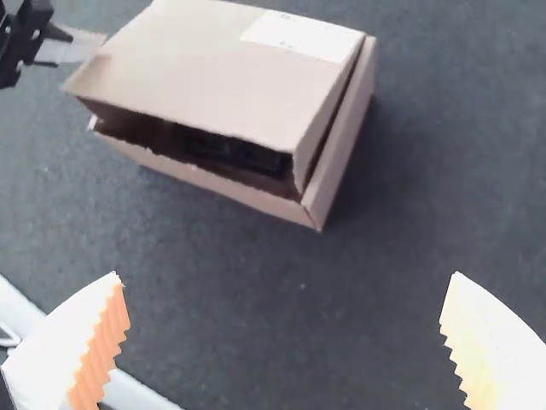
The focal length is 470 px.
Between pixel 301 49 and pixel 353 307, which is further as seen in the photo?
pixel 353 307

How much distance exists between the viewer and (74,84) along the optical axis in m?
0.287

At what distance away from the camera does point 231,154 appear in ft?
1.237

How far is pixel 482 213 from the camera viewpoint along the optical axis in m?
0.342

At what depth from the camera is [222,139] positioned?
14.87 inches

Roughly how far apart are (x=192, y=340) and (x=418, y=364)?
17.9 cm

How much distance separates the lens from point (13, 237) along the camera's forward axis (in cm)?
40.9

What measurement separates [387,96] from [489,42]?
12.3 centimetres

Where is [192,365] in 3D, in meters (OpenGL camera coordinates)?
(-0.070, -0.121, -0.357)

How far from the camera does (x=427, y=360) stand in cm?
32.8

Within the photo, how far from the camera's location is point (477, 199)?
1.131 feet

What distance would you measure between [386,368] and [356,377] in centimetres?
2.4

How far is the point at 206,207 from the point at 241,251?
0.047 meters

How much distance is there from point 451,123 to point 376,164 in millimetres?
75

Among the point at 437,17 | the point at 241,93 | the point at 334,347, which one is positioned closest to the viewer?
the point at 241,93

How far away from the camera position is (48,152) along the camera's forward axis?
1.374 ft

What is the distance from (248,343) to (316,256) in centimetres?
8.6

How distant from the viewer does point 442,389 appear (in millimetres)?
321

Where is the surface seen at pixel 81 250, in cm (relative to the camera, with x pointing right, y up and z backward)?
(-17.9, -3.2, -39.2)

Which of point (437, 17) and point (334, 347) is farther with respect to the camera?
point (437, 17)

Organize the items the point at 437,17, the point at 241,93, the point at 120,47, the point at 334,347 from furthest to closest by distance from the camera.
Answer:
the point at 437,17
the point at 334,347
the point at 120,47
the point at 241,93

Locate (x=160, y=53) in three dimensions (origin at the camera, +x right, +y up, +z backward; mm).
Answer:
(-81, 111, -296)
